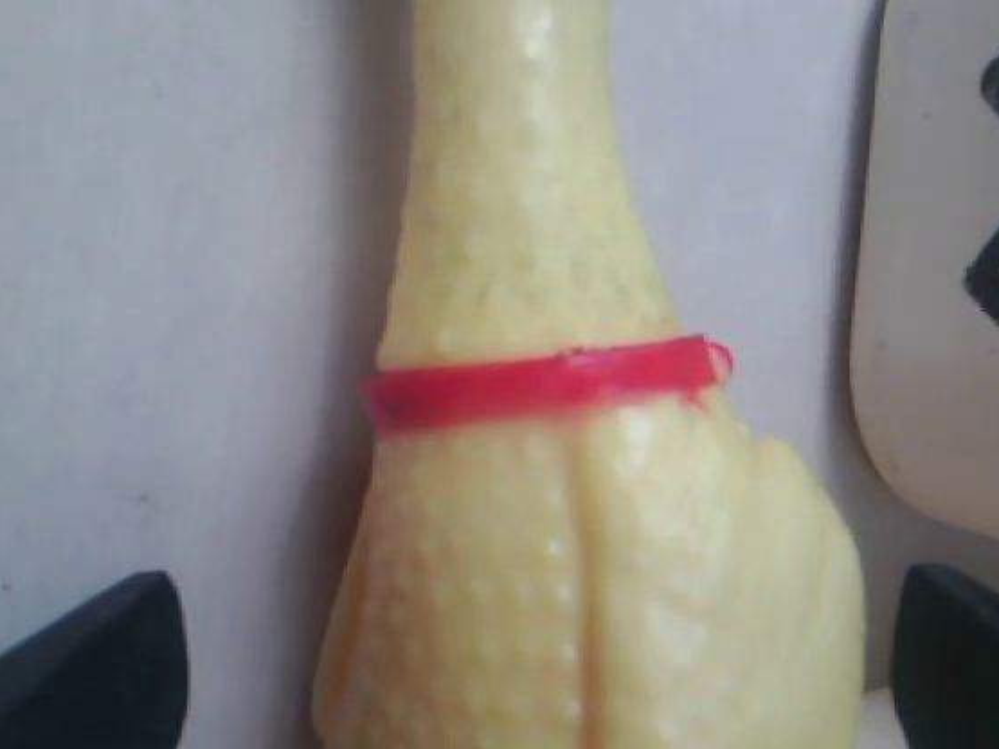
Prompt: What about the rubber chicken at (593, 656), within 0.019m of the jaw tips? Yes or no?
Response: no

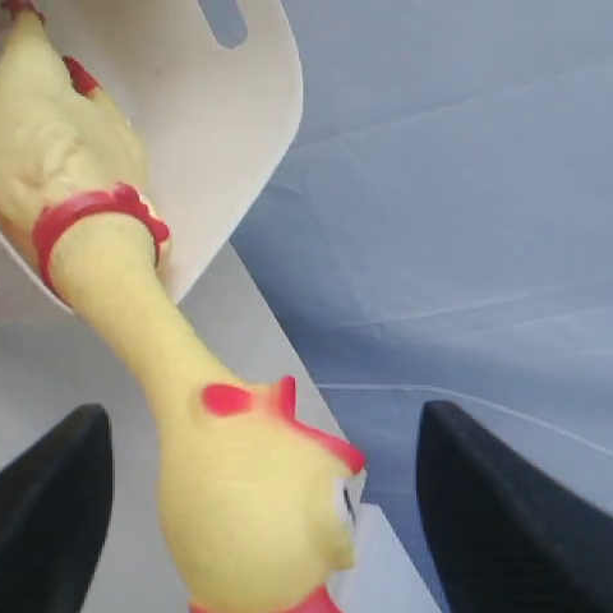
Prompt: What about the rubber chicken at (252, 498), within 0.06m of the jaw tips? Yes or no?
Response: yes

